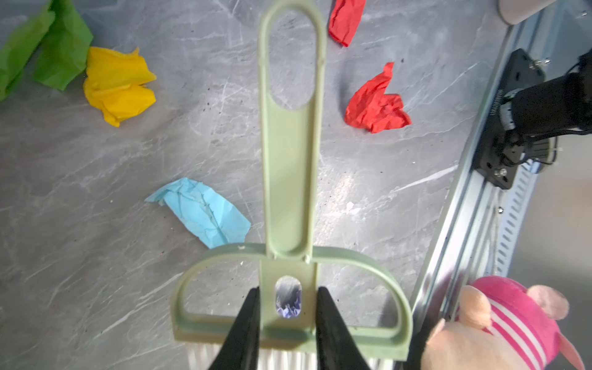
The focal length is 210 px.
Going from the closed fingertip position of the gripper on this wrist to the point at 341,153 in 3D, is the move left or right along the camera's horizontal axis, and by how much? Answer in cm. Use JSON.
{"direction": "right", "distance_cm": 6.1}

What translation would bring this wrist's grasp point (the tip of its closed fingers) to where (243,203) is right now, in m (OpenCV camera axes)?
(-0.043, -0.030, 0.110)

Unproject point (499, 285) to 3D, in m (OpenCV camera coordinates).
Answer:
(0.238, 0.110, 0.233)

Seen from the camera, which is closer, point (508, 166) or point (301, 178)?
point (301, 178)

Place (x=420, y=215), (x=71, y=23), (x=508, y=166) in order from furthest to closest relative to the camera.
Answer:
(x=508, y=166)
(x=420, y=215)
(x=71, y=23)

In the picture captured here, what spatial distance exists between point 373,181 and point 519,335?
0.636 feet

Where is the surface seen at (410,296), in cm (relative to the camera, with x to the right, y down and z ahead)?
(14.7, 13.0, 24.9)

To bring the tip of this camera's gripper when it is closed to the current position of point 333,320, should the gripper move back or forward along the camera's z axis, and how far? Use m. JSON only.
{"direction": "back", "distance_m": 0.024}

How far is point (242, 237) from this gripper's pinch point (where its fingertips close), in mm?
91

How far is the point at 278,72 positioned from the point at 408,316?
21.7 cm

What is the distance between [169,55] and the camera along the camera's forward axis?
0.193m

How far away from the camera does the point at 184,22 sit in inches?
7.79

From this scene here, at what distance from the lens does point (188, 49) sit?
0.649ft

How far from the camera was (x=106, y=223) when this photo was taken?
0.571 feet

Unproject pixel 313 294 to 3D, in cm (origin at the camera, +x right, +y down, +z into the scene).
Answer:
(1.0, 4.4, 8.6)

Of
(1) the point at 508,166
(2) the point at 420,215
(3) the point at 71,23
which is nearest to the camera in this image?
(3) the point at 71,23

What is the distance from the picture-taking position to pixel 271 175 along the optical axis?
0.226 feet

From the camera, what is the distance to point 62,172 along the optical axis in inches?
6.61

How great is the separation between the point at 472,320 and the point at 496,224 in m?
0.148

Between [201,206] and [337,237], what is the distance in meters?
0.143

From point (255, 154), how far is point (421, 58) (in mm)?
253

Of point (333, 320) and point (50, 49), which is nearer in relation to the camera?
point (333, 320)

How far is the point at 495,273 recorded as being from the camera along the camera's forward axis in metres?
0.286

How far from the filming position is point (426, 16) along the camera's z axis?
278 mm

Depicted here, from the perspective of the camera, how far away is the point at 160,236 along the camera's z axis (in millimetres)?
184

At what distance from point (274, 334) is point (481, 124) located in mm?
381
